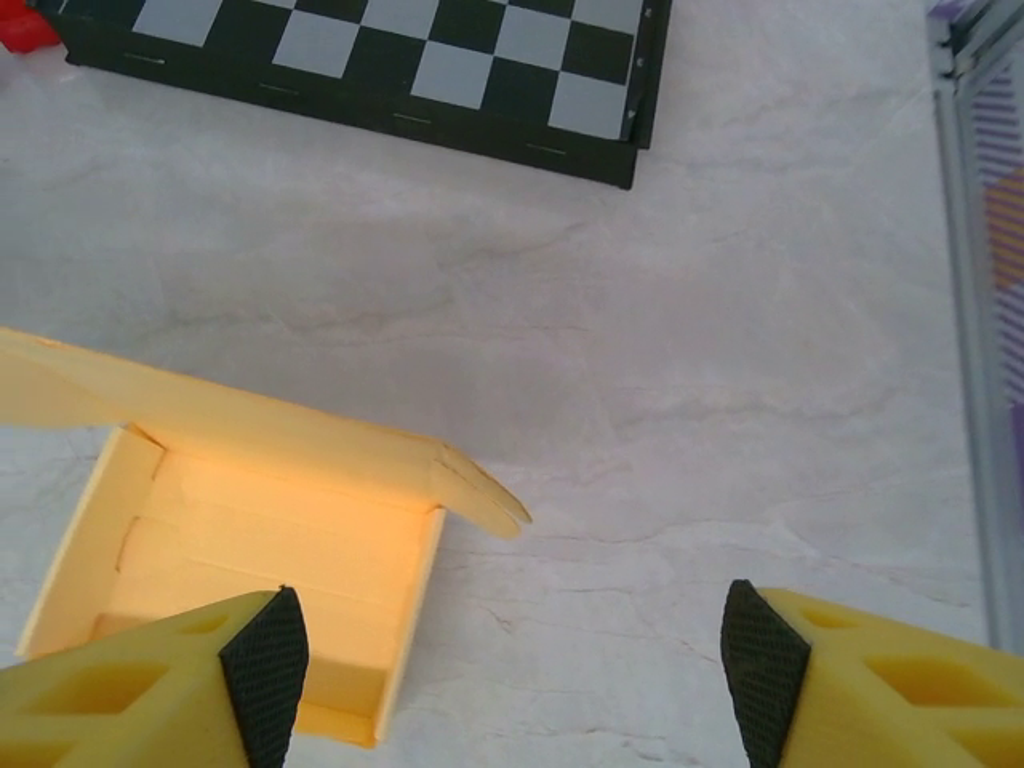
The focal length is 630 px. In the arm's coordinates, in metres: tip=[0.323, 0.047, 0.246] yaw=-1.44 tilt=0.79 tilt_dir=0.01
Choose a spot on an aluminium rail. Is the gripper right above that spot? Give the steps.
Aluminium rail: pixel (976, 320)
Going straight down, the gripper lands at: (459, 607)
Error right in the picture ≈ 0.325 m
Error up in the picture ≈ 0.167 m
Picture right, in the arm's axes = (cos(yaw), sin(yaw)) = (cos(-1.44), sin(-1.44)) = (0.130, -0.991)
Picture up, in the arm's axes = (-sin(yaw), cos(yaw)) = (0.991, 0.130)
Move = error right · picture right + error up · picture up = 0.325 · (0.130, -0.991) + 0.167 · (0.991, 0.130) = (0.208, -0.300) m
Target = tip + move = (0.323, 0.047) + (0.208, -0.300) = (0.531, -0.253) m
Length of the move = √(0.208² + (-0.300)²) = 0.365 m
Lined up (within 0.02 m)? 0.365 ≥ 0.02, so no
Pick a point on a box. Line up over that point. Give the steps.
Box: pixel (274, 536)
Going straight down, the gripper lands at: (459, 607)
Error right in the picture ≈ -0.093 m
Error up in the picture ≈ 0.034 m
Picture right, in the arm's axes = (cos(yaw), sin(yaw)) = (cos(-1.44), sin(-1.44)) = (0.130, -0.991)
Picture up, in the arm's axes = (-sin(yaw), cos(yaw)) = (0.991, 0.130)
Move = error right · picture right + error up · picture up = -0.093 · (0.130, -0.991) + 0.034 · (0.991, 0.130) = (0.022, 0.097) m
Target = tip + move = (0.323, 0.047) + (0.022, 0.097) = (0.345, 0.144) m
Length of the move = √(0.022² + 0.097²) = 0.099 m
Lined up before moving (within 0.02 m)? 0.099 ≥ 0.02, so no
